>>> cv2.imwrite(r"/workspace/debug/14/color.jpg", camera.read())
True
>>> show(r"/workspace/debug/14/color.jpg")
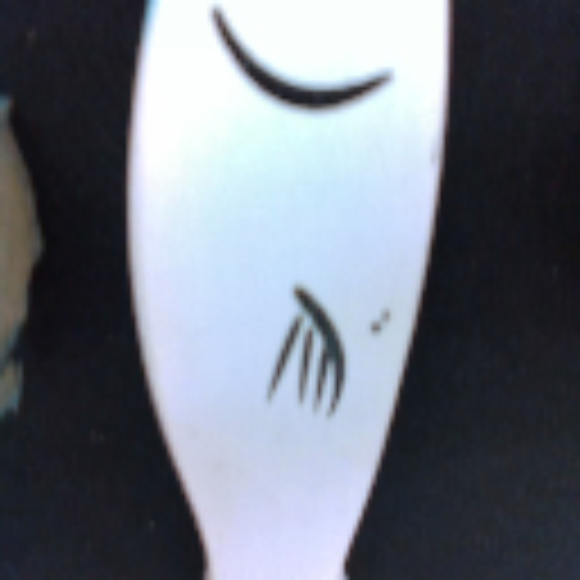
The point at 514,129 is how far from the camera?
About 74 millimetres from the camera.
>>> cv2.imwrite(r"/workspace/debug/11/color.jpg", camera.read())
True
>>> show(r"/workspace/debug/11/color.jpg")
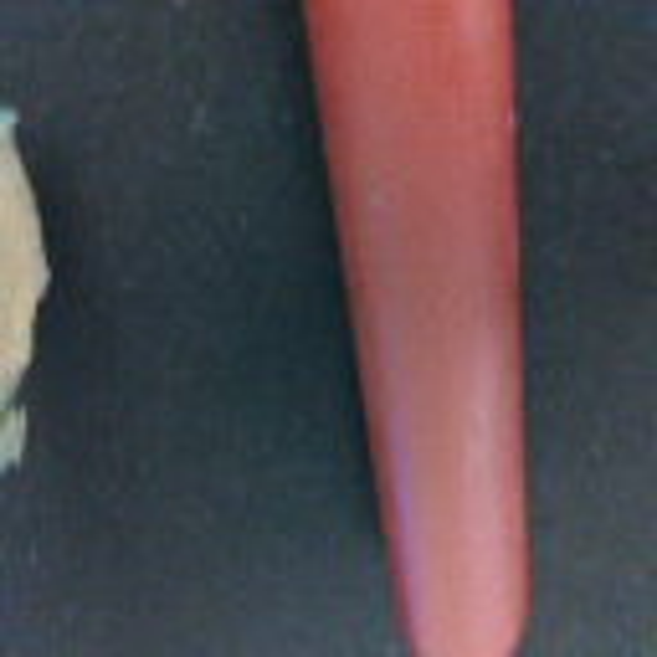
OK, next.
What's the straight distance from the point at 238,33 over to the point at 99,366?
44 millimetres
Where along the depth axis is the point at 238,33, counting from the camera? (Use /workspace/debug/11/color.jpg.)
76 millimetres from the camera.
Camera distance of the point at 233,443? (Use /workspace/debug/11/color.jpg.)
It's 100 millimetres away.
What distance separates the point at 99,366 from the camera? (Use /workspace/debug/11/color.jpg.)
Around 95 millimetres.
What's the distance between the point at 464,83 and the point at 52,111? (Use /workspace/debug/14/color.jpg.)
Close to 53 millimetres.
